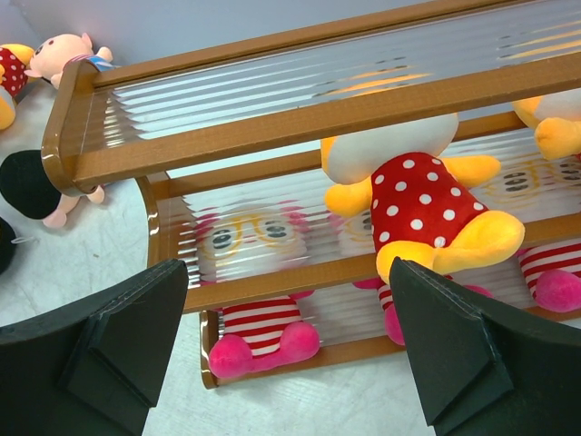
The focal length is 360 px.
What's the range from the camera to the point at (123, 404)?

Depth: 9.8cm.

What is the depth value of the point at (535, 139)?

Approximately 28.7cm.

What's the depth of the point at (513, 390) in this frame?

Looks like 6.8cm.

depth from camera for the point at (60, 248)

Around 53.9cm.

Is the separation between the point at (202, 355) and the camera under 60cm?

yes

